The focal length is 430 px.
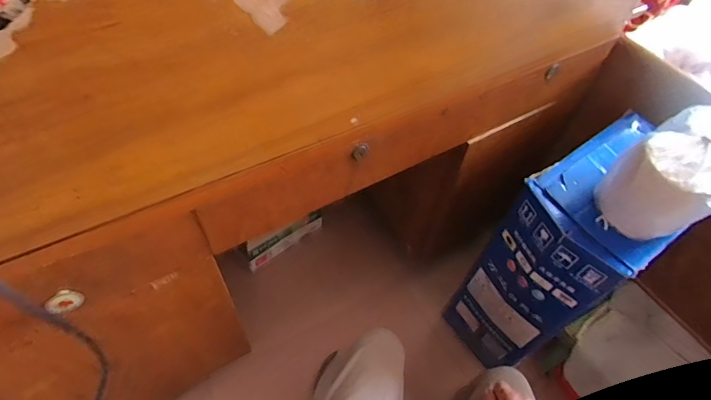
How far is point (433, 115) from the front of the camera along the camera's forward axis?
2.085ft

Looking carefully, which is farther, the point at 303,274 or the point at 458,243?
the point at 303,274

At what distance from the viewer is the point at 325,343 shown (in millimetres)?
1214

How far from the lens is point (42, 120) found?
0.327 metres

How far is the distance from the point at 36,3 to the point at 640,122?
884 mm

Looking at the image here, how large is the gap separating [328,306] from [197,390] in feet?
1.311

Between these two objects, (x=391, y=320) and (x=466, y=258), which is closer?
(x=466, y=258)

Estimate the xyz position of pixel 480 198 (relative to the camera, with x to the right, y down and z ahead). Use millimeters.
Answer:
(271, -4, 924)

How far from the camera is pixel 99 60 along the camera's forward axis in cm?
31.4

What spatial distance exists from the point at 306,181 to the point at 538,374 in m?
0.819

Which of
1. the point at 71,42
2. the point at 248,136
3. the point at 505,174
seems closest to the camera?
the point at 71,42

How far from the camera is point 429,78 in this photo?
0.551 m

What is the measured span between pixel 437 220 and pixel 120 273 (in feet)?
2.246

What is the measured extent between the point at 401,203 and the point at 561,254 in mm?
436

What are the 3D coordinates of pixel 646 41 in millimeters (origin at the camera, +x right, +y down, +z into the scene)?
(992, -540, 1449)

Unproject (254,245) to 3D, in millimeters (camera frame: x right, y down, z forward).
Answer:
(-282, 126, 1183)

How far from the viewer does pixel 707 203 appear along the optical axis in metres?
0.563

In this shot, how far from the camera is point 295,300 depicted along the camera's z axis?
1223 millimetres

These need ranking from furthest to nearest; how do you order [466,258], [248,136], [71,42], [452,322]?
[452,322]
[466,258]
[248,136]
[71,42]

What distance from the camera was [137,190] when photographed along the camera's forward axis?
0.436m

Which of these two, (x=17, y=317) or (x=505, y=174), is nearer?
(x=17, y=317)

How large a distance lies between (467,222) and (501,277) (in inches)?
6.14

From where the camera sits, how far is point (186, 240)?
55.0 cm
